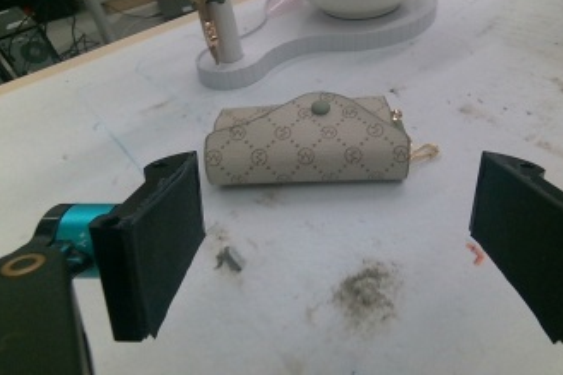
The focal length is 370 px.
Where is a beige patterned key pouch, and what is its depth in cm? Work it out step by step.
Location: (327, 137)
Edge pixels: (206, 140), (407, 134)
Size in pixels = √((407 - 206)² + (140 - 134)²) = 201 px
Actual size ≈ 10.6 cm
Depth = focal length × actual size / size in pixels = 370 × 10.6 / 201 = 19.5 cm
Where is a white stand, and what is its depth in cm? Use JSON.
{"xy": [298, 31], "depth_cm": 32.6}
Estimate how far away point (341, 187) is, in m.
0.21
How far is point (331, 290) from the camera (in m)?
0.16
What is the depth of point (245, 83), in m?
0.29
